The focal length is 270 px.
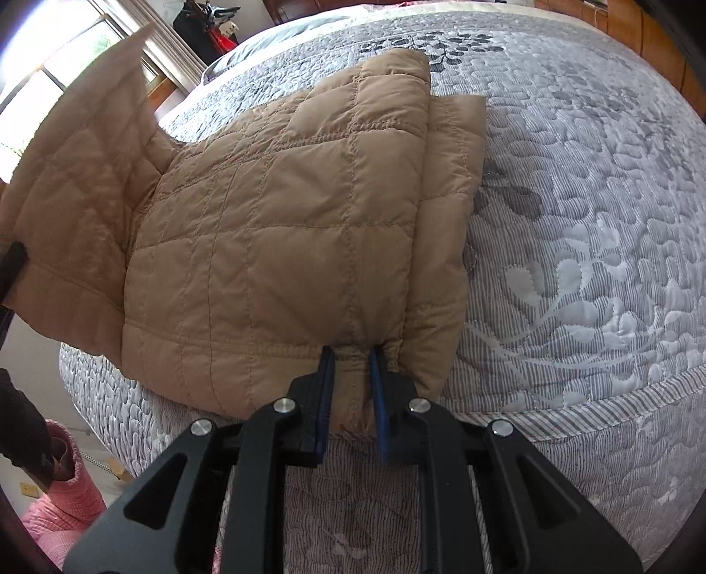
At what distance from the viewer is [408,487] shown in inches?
4.06

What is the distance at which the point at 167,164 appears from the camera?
198 mm

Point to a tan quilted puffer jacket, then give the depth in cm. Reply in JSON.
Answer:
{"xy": [283, 230], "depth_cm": 12.8}

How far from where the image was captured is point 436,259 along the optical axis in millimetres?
120

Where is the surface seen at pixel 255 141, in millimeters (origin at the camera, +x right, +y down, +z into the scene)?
(-70, -104, 159)

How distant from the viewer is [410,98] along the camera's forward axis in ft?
0.43

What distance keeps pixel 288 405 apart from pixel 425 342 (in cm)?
6.4

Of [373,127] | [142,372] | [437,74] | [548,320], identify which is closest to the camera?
[548,320]

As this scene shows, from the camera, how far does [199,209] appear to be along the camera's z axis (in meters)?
0.15

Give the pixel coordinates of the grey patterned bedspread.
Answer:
(596, 221)

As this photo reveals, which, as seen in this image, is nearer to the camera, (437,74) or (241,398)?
(241,398)

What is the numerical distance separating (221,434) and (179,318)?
0.335ft

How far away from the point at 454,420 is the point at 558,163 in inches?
6.85

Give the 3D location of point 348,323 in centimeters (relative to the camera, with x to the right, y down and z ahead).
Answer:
(-0.3, 1.5, 11.9)

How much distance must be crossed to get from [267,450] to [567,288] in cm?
14.9

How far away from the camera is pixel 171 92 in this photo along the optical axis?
1.24 meters

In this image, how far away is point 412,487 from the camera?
0.10 metres

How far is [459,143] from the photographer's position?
13.5 centimetres

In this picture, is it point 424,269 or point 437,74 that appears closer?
point 424,269
